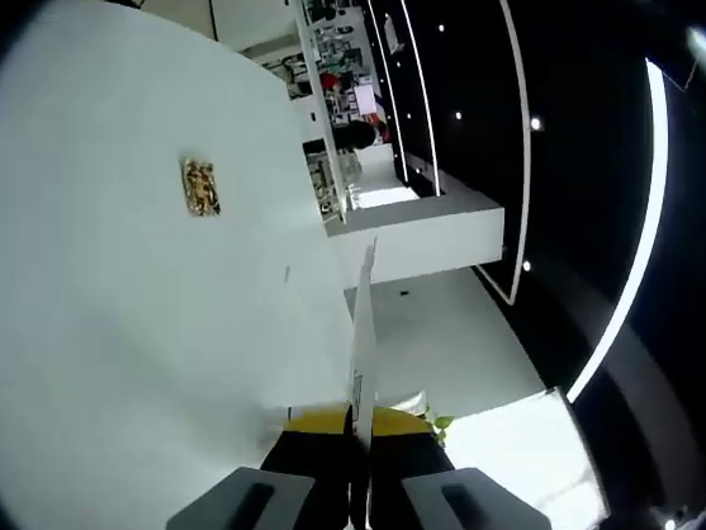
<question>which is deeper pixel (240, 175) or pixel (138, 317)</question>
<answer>The farther one is pixel (240, 175).</answer>
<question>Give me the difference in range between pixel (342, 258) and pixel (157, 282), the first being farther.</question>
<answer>It's 264.0 centimetres deeper.</answer>
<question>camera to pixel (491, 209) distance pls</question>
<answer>Maybe 257.5 centimetres.</answer>
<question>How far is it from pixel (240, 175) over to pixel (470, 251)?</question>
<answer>It's about 288.2 centimetres.</answer>
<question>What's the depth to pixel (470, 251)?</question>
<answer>I'd estimate 281.2 centimetres.</answer>
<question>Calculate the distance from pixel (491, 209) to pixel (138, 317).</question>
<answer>Around 300.2 centimetres.</answer>
